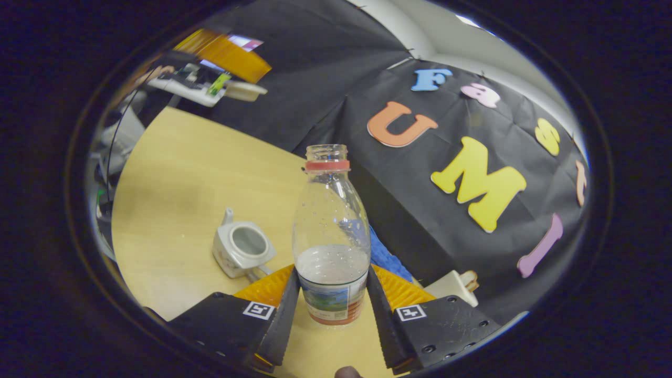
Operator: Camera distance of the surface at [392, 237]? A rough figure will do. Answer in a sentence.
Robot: That's 26 in.
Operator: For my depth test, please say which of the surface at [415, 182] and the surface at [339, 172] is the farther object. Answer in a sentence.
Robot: The surface at [415, 182] is further away.
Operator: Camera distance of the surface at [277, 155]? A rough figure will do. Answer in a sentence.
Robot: I'd estimate 30 in.
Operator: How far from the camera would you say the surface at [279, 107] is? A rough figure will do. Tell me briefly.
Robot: Roughly 37 in.
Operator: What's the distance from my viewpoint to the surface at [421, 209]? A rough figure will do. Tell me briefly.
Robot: Depth: 24 in.
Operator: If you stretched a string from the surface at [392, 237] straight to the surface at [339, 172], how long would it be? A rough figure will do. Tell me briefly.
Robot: Around 25 in.
